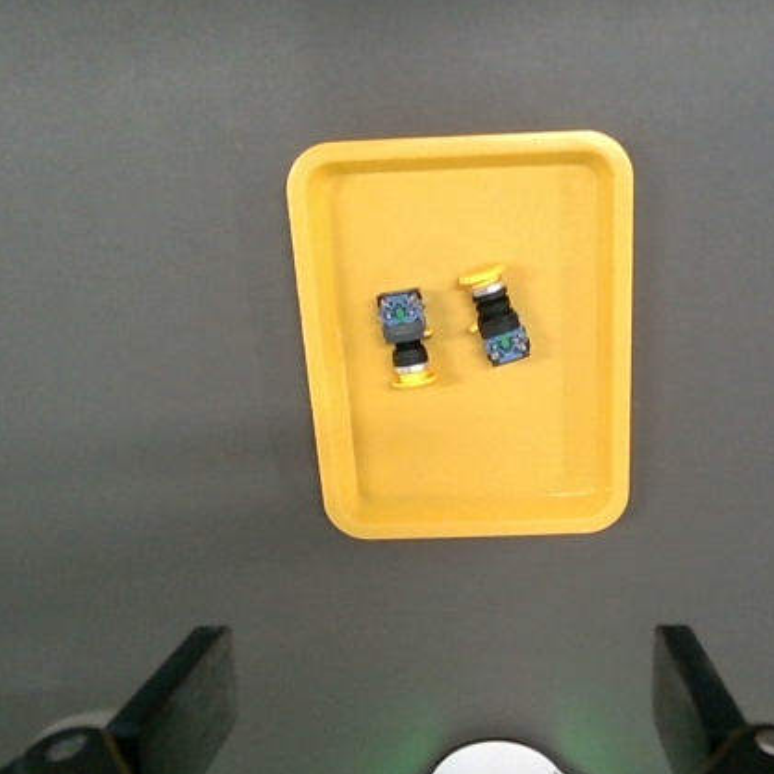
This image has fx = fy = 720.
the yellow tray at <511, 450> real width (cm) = 26
